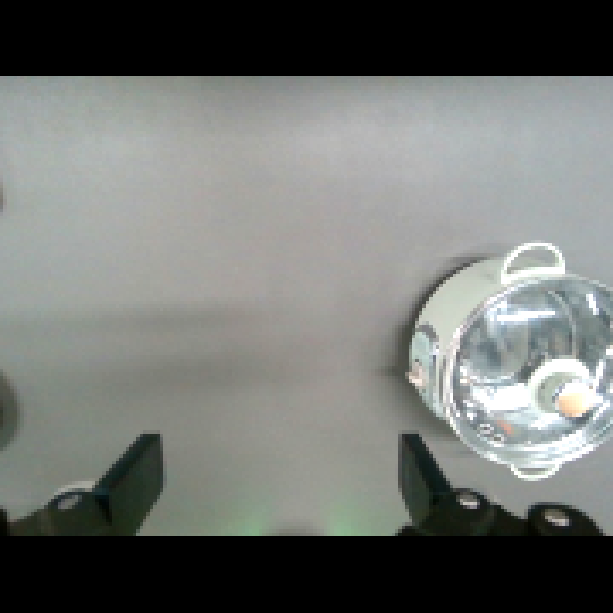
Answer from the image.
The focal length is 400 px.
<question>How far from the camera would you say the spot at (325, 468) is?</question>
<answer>around 0.653 m</answer>
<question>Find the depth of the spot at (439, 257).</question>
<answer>around 0.565 m</answer>
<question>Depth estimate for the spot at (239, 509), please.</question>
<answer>around 0.671 m</answer>
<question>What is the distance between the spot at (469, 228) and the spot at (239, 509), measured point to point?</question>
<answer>around 0.572 m</answer>
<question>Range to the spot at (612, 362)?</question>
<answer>around 0.477 m</answer>
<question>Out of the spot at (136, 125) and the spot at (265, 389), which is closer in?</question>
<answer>the spot at (136, 125)</answer>
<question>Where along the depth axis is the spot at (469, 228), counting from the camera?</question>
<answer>around 0.554 m</answer>
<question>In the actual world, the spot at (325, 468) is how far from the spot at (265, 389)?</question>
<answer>around 0.170 m</answer>
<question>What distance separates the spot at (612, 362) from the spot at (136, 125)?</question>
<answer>around 0.652 m</answer>
